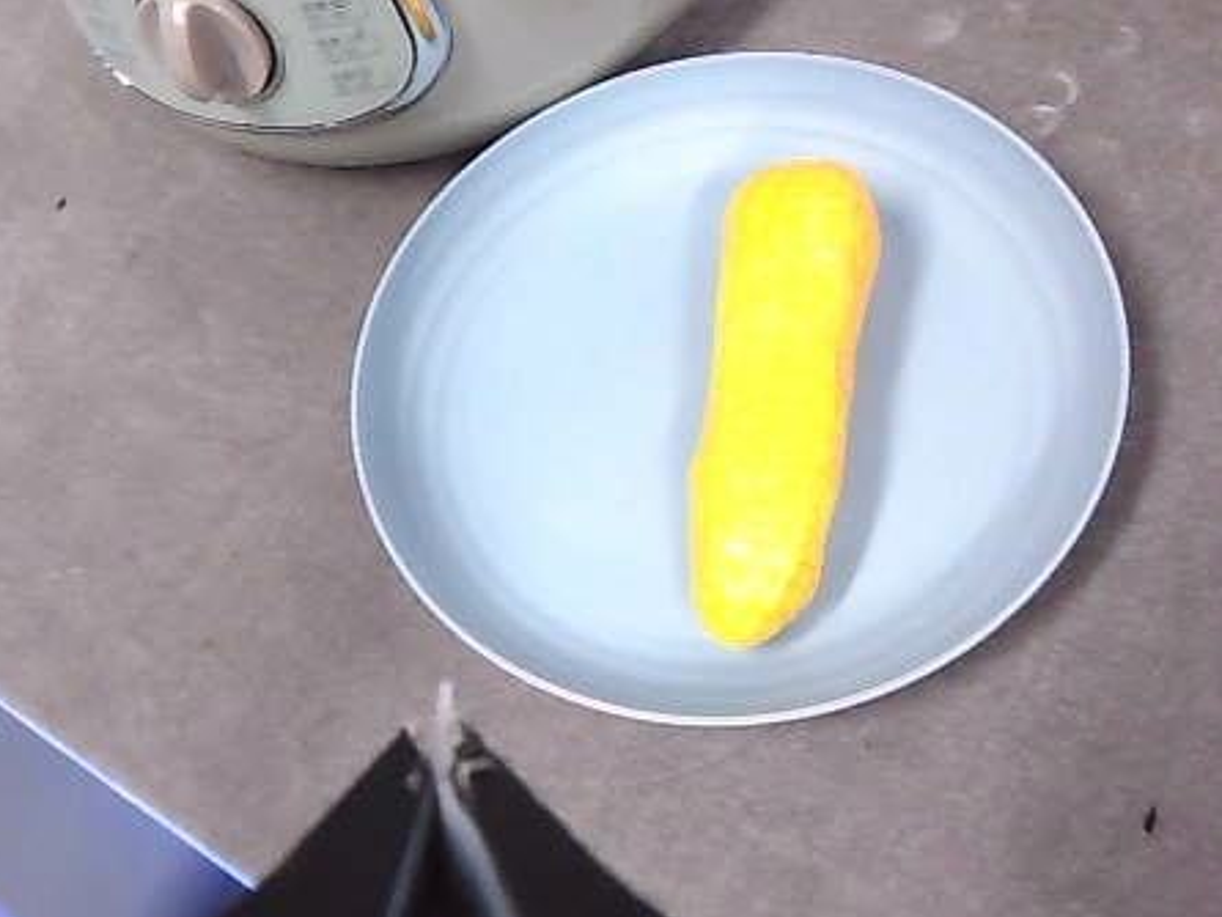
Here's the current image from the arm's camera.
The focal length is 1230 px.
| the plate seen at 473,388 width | 19.8cm |
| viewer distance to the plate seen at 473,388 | 36.3cm |
